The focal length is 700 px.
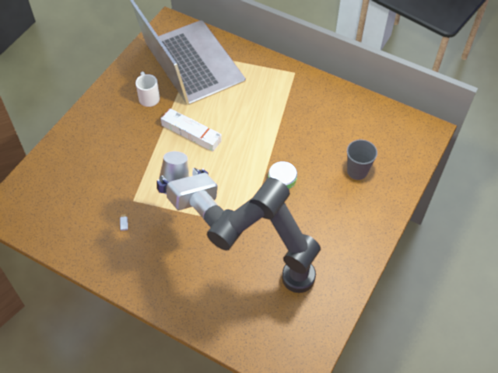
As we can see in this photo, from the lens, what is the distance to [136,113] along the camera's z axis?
2.240 meters

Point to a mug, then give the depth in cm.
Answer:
(147, 90), 219.4 cm

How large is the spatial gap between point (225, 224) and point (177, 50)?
35.80 inches

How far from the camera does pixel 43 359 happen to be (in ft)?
8.209

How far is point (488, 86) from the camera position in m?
3.240

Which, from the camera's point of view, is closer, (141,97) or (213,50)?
(141,97)

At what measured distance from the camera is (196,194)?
1780 millimetres

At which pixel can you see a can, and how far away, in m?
(284, 173), 2.071 m

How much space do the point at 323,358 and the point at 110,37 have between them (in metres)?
2.166

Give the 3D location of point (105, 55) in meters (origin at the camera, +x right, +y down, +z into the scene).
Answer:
(-0.684, -0.625, 3.334)

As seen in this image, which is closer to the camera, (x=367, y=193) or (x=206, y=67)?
(x=367, y=193)

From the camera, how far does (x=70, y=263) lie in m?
1.940

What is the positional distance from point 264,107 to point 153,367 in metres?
1.008

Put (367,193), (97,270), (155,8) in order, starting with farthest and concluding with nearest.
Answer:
1. (155,8)
2. (367,193)
3. (97,270)

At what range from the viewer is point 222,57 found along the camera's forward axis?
2361mm

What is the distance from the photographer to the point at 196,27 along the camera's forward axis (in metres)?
2.441

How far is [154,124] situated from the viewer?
2.216m

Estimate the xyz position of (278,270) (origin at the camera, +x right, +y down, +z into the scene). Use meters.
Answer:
(0.081, 0.231, 1.934)

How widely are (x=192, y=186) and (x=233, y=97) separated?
1.877 feet
